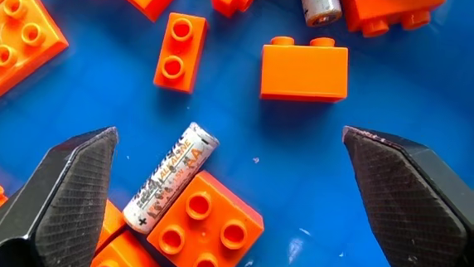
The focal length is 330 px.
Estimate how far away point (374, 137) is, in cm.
8.5
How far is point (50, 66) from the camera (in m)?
0.151
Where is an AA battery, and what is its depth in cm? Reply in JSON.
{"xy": [196, 143], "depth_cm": 13.0}
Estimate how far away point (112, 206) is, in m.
0.140
